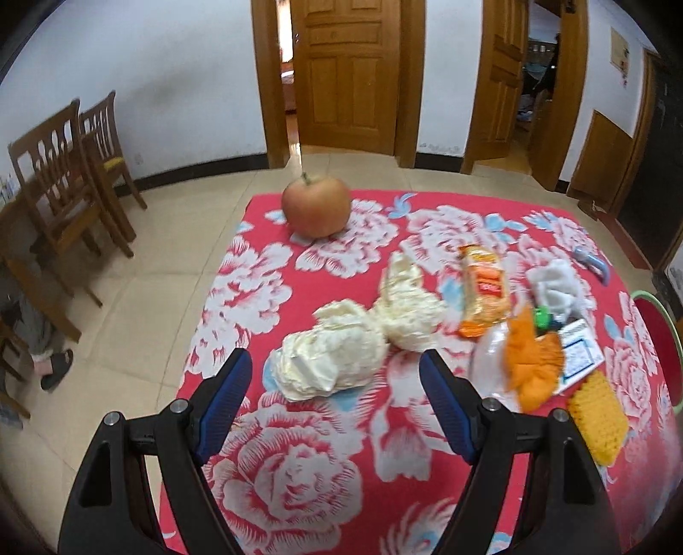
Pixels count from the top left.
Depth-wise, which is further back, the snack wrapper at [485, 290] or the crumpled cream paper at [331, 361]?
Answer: The snack wrapper.
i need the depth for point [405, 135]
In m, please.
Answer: I'd estimate 1.471 m.
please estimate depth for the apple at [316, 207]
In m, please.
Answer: I'd say 0.234 m.
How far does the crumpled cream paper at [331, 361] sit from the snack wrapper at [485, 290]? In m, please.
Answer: They're about 0.142 m apart.
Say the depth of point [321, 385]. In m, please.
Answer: Point [321, 385] sits about 0.131 m away.
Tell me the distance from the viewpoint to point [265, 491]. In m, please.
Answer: Point [265, 491] sits about 0.117 m away.
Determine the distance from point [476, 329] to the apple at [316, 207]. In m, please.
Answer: Estimated: 0.173 m.
